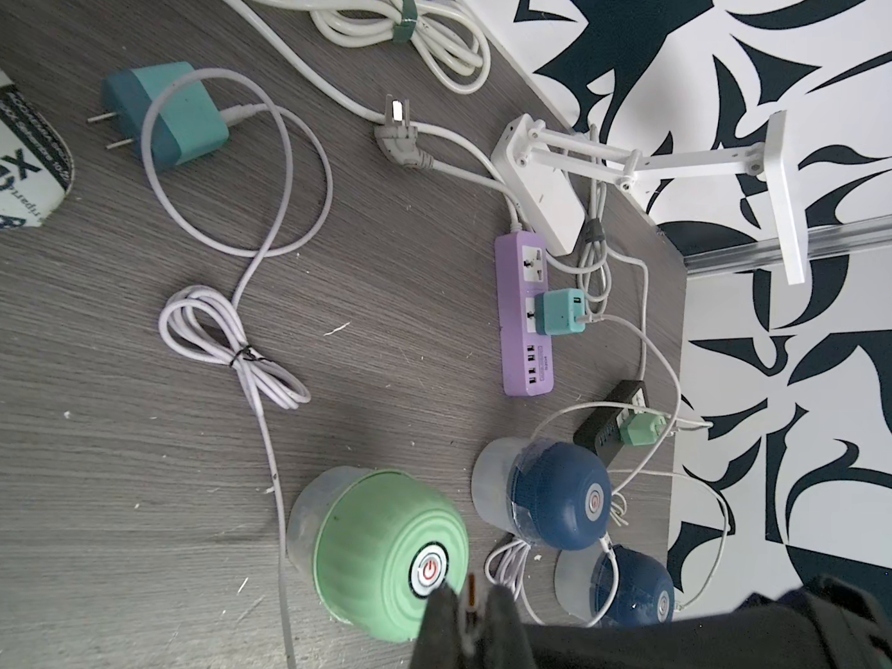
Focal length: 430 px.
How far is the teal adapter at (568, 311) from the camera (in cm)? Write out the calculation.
Actual size ~ 4.9 cm
Edge pixels: (536, 315), (586, 309)
Size in the image = sqrt((586 - 536)**2 + (315 - 309)**2) = 50 px
Distance from the camera = focal length * actual size / size in the image = 430 * 4.9 / 50 = 42.1 cm
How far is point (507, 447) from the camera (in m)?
0.412
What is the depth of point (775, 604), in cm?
10.4
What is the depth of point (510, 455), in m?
0.399
